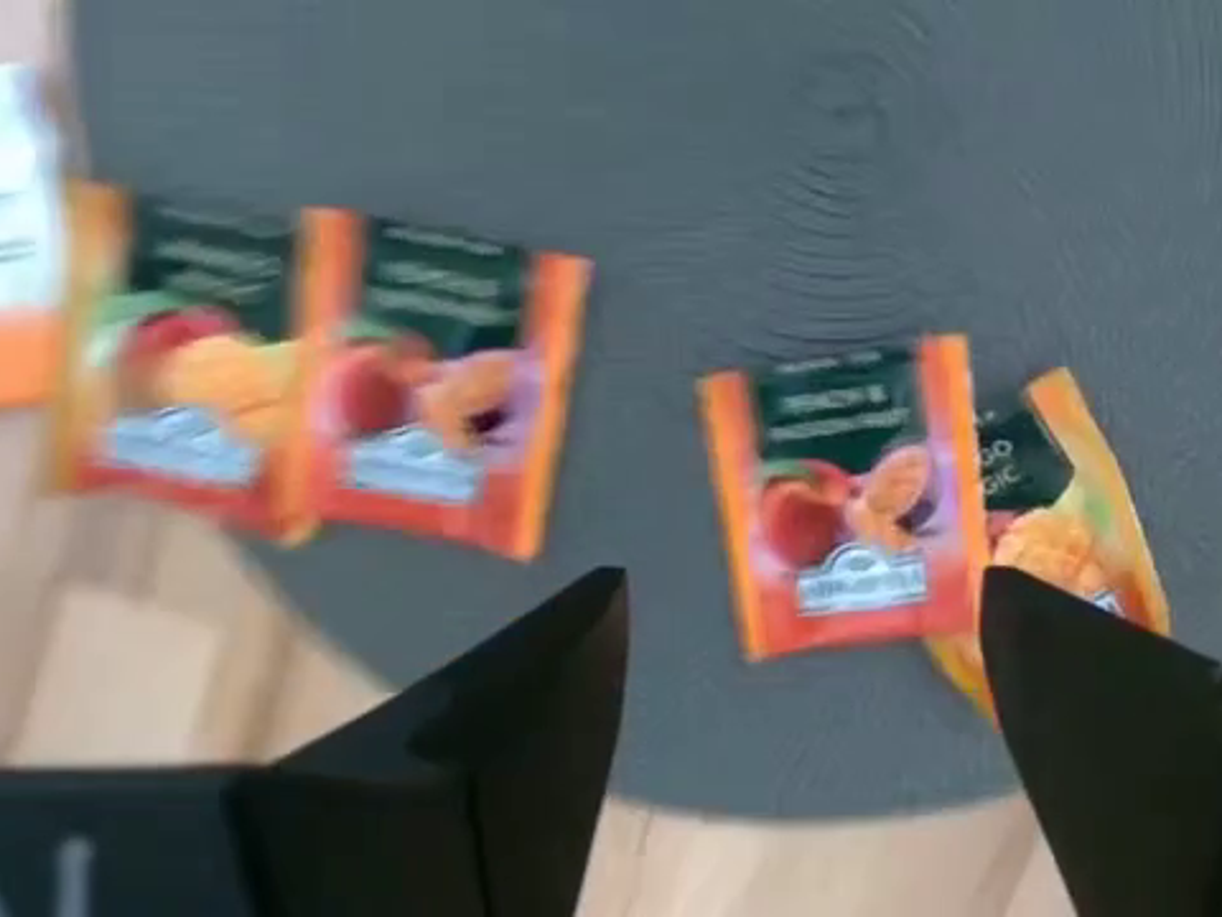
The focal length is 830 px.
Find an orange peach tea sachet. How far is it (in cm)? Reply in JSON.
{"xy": [838, 431], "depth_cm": 21.3}
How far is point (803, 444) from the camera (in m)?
0.213
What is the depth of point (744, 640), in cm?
22.0
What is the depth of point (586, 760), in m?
0.085
